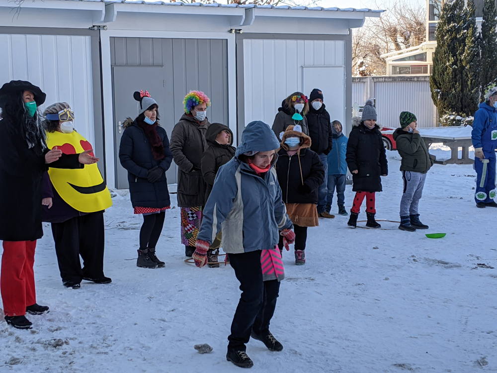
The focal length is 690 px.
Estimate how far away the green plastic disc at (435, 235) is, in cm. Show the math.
Opposite edges: (425, 236), (445, 235)
Physical span ≈ 24.7 cm
Apparent span = sqrt((445 - 425)^2 + (236 - 235)^2) = 20 px
Distance = focal length * physical span / apparent span = 690 * 24.7 / 20 = 852.1 cm
